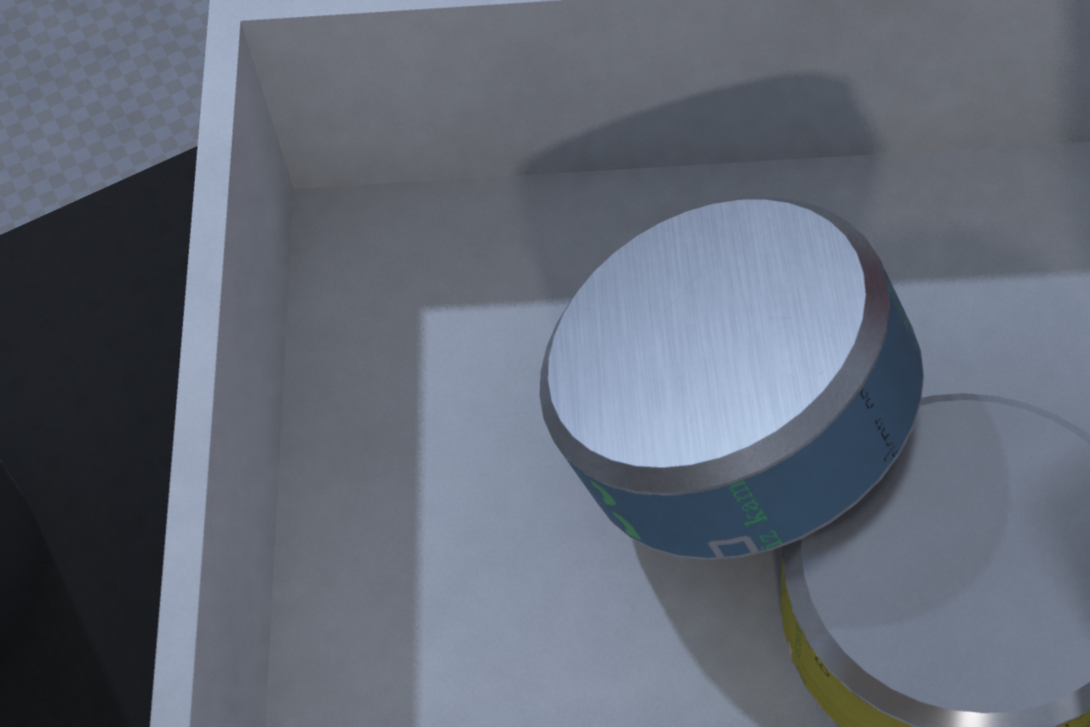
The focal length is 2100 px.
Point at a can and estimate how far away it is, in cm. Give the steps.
Location: (733, 378)
Edge pixels: (581, 480), (887, 276)
Apparent span = sqrt((887 - 581)**2 + (480 - 276)**2) = 368 px
Actual span ~ 8.2 cm
Depth = focal length * actual span / apparent span = 2100 * 8.2 / 368 = 46.8 cm
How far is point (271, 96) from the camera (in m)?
0.54
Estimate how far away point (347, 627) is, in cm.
51.1
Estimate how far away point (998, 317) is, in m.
0.54
